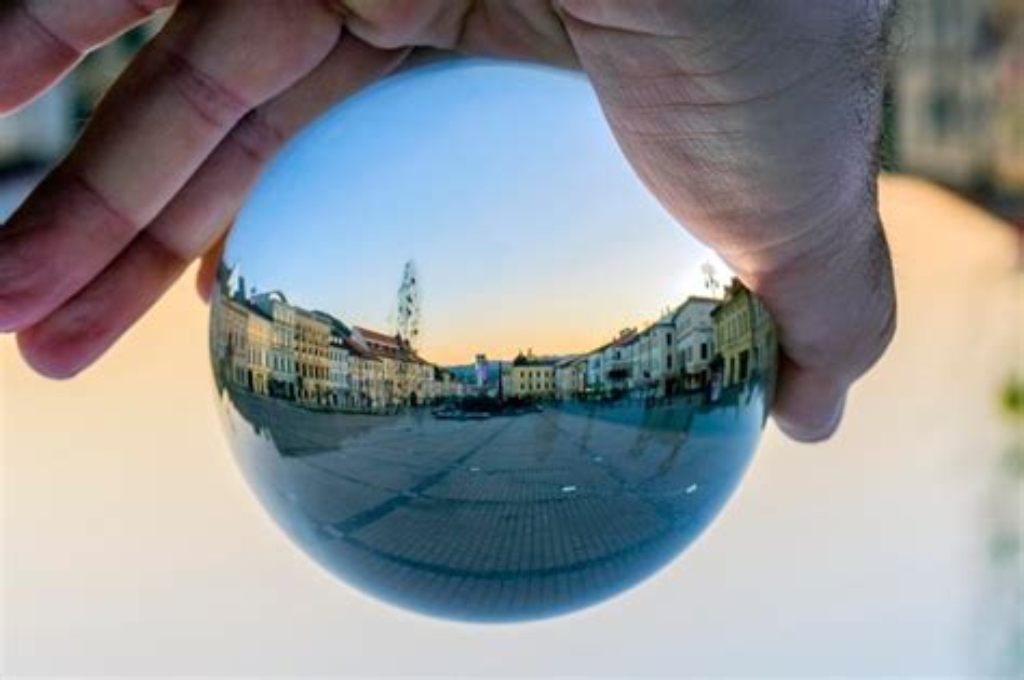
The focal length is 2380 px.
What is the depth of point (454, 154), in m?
0.377
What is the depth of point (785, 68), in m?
0.400
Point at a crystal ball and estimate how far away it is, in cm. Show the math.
Location: (482, 348)
Endpoints: (297, 137), (664, 564)
Size in pixels = √((664 − 297)² + (564 − 137)²) = 563 px
Physical size ≈ 9.0 cm
Distance = focal length × physical size / size in pixels = 2380 × 9.0 / 563 = 38.0 cm
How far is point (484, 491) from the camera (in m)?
0.376
